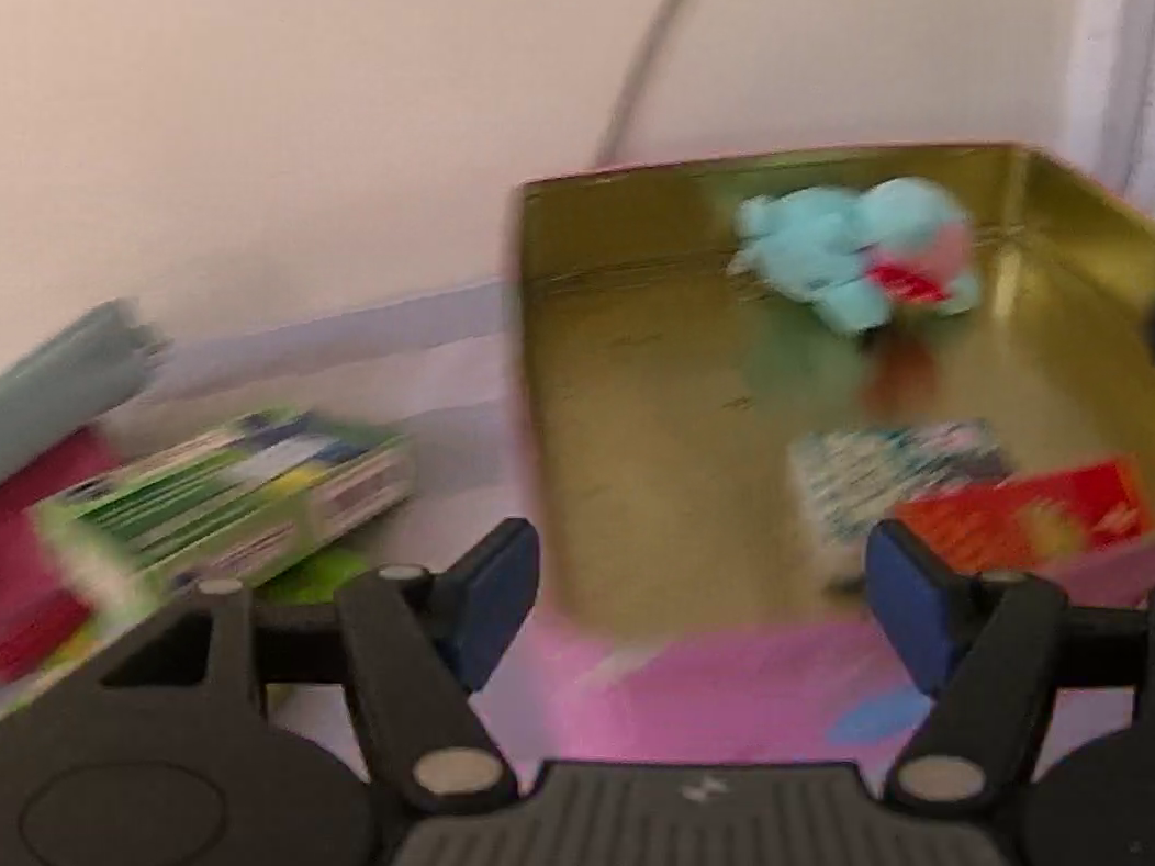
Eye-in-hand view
Question: In the real world, how wide is the turquoise plush toy? Give it in centimeters. Answer in JSON.
Answer: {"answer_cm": 6.5}

Question: Give me a length estimate for the turquoise plush toy. Give it in centimeters. Answer in JSON.
Answer: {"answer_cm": 9.7}

Question: The red packet located at (1015, 524) — depth? Give it in centimeters. Answer in JSON.
Answer: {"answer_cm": 20.7}

